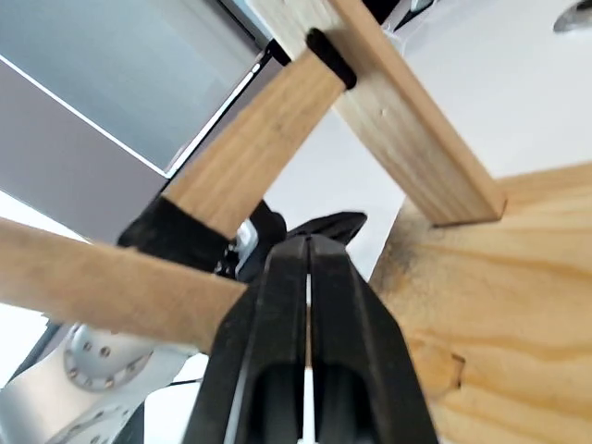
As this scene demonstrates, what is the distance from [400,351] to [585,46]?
0.899ft

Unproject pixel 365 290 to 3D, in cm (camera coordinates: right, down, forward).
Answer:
(1.6, 1.3, 6.7)

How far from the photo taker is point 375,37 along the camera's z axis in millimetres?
130

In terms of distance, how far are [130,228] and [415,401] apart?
0.402ft

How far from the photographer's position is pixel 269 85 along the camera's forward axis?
5.39 inches

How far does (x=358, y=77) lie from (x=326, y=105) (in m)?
0.021

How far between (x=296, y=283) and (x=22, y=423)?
165mm

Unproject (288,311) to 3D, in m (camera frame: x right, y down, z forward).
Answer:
(-0.003, 0.017, 0.062)

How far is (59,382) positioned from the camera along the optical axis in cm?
14.2

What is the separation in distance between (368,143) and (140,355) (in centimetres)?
18.4

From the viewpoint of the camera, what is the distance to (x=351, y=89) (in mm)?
152

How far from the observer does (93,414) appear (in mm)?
147

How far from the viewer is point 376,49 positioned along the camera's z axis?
130mm

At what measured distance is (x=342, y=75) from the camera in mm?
144

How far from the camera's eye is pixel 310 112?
14.3 cm

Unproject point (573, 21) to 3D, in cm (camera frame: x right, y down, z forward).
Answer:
(21.7, -17.0, 21.2)

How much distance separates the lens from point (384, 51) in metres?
0.131
